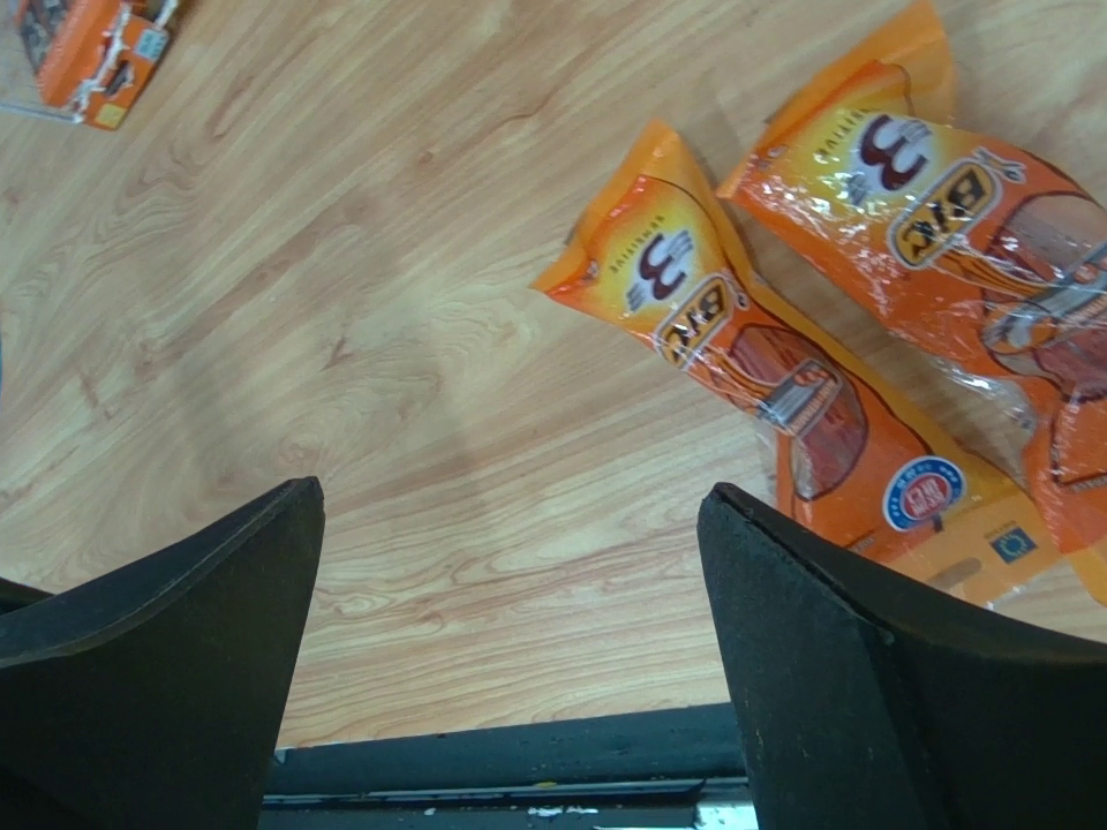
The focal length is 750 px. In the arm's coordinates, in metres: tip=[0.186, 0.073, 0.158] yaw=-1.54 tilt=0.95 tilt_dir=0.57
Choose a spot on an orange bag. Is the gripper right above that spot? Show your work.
Orange bag: pixel (940, 223)
Spot straight below the gripper: (750, 421)
Offset right in the image ~ 0.062 m
Offset up in the image ~ 0.061 m
Image right, in the arm's axes = (cos(yaw), sin(yaw)) = (cos(-1.54), sin(-1.54)) = (0.031, -1.000)
Image up, in the arm's axes = (-sin(yaw), cos(yaw)) = (1.000, 0.031)
Move = offset right * image right + offset up * image up = 0.062 * (0.031, -1.000) + 0.061 * (1.000, 0.031) = (0.063, -0.060) m
Goal = tip + move = (0.186, 0.073) + (0.063, -0.060) = (0.249, 0.013) m
Length of the move = sqrt(0.063**2 + (-0.060)**2) = 0.087 m
Lined up (within 0.02 m)? 0.087 >= 0.02, so no
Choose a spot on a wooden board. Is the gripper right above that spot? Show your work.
Wooden board: pixel (264, 255)
Spot straight below the gripper: (750, 421)
Offset right in the image ~ -0.273 m
Offset up in the image ~ 0.078 m
Image right, in the arm's axes = (cos(yaw), sin(yaw)) = (cos(-1.54), sin(-1.54)) = (0.031, -1.000)
Image up, in the arm's axes = (-sin(yaw), cos(yaw)) = (1.000, 0.031)
Move = offset right * image right + offset up * image up = -0.273 * (0.031, -1.000) + 0.078 * (1.000, 0.031) = (0.070, 0.275) m
Goal = tip + move = (0.186, 0.073) + (0.070, 0.275) = (0.256, 0.348) m
Length of the move = sqrt(0.070**2 + 0.275**2) = 0.284 m
Lined up (within 0.02 m)? 0.284 >= 0.02, so no
